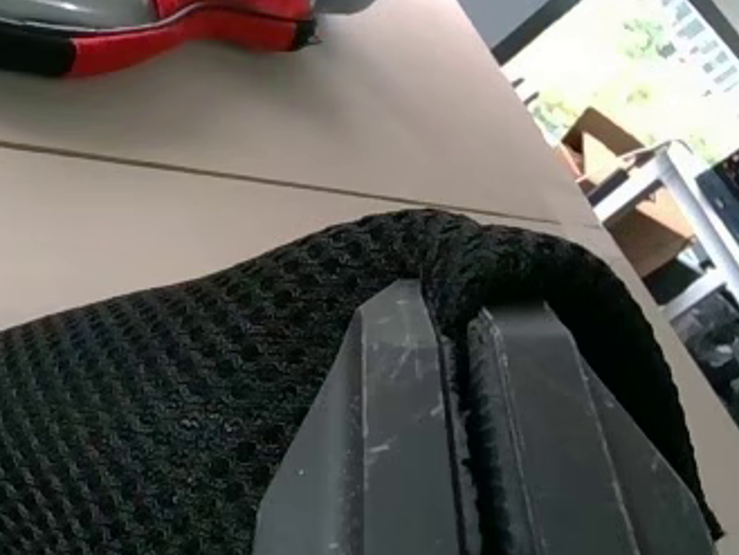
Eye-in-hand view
> Work out whether the point at [216, 61] or the point at [43, 459] is the more distant one.
Probably the point at [216, 61].
> If you stretched a string from the point at [90, 358] straight to the point at [216, 61], how long would it be?
My estimate is 0.260 m.
> Depth reading at the point at [46, 369]?
That's 0.136 m.
> between the point at [369, 286] and the point at [90, 358] which is further from camera
Farther: the point at [90, 358]
> the camera and the point at [481, 317] more than 0.04 m apart? Reply YES or NO.
YES
> Please give distance of the point at [369, 286] from the point at [484, 288].
Around 0.023 m, point to point.
